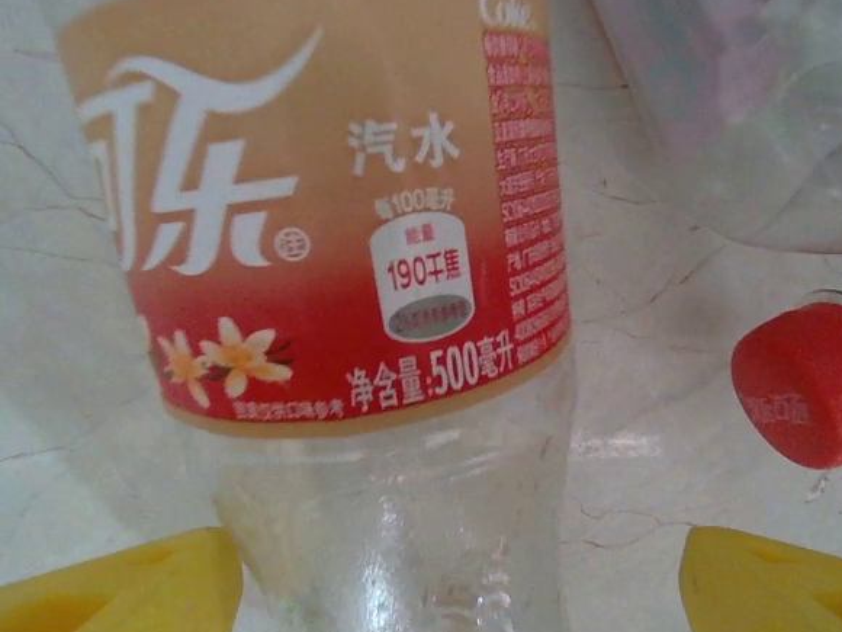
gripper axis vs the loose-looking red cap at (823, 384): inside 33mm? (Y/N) N
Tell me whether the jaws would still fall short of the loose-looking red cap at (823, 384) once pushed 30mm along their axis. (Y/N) N
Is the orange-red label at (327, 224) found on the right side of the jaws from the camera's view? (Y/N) N
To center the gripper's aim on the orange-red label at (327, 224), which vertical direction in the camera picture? up
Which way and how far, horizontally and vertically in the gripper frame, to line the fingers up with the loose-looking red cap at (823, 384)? right by 62mm; up by 23mm
